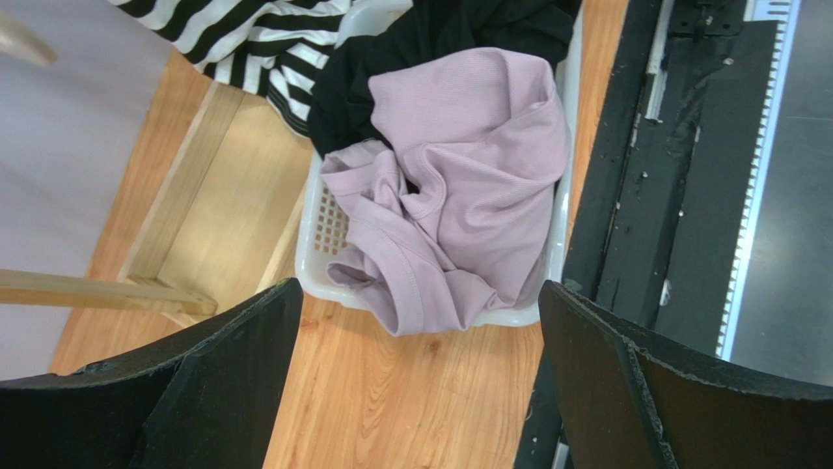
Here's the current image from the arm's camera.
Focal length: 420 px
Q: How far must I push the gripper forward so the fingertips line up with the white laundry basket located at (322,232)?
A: Approx. 21.9 cm.
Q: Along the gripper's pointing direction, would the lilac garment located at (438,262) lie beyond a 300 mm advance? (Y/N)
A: N.
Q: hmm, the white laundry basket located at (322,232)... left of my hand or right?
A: I'd say left.
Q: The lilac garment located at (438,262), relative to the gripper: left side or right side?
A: I'm going with right.
